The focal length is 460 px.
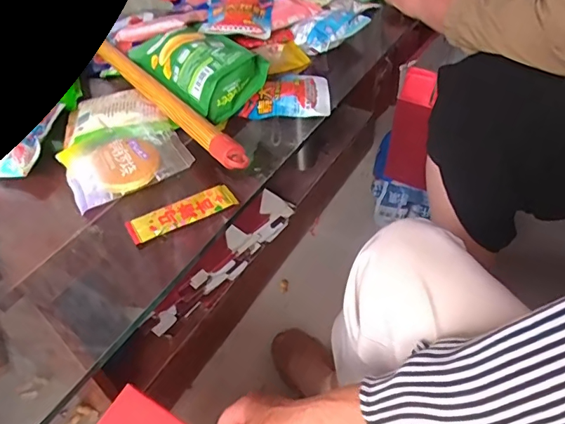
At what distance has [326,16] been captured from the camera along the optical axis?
2.234 feet

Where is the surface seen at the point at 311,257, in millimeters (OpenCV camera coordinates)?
(68, 104, 1063)

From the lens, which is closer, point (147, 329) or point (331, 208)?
point (147, 329)

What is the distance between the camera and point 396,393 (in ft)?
1.12

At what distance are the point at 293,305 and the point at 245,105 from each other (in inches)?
20.61

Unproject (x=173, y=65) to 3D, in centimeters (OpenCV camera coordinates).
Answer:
(-13.6, -18.2, 57.6)

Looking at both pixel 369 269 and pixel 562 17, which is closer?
pixel 369 269

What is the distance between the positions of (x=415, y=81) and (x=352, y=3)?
0.570ft

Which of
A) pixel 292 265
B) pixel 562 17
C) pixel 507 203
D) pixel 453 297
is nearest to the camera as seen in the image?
pixel 453 297

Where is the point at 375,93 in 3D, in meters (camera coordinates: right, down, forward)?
(0.235, -0.300, 1.166)

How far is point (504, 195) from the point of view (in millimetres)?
695

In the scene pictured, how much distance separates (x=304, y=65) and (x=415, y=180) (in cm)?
39.9

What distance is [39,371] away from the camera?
84.6 cm

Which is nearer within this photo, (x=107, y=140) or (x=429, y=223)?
(x=429, y=223)

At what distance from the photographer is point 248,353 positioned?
0.91m

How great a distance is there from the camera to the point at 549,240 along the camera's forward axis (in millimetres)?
1132

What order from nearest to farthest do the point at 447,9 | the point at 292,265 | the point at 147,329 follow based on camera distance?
1. the point at 447,9
2. the point at 147,329
3. the point at 292,265

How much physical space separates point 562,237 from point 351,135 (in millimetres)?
562

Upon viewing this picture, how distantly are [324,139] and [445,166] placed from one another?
0.45 m

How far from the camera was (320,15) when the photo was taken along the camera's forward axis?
2.275 feet

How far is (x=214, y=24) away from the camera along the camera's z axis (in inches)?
25.82

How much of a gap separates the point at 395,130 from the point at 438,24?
0.796ft

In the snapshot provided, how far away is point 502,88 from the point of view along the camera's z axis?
0.60 metres
